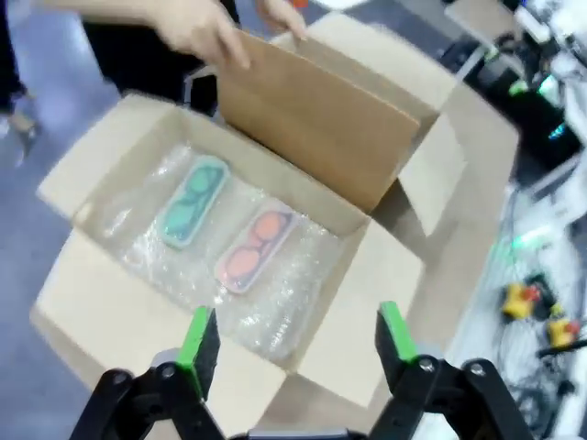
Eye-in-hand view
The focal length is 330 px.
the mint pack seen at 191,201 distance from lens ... 20 in
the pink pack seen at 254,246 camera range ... 21 in
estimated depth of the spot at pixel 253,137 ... 23 in
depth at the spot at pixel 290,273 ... 21 in
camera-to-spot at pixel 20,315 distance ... 41 in
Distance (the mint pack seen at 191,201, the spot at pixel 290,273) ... 8 in
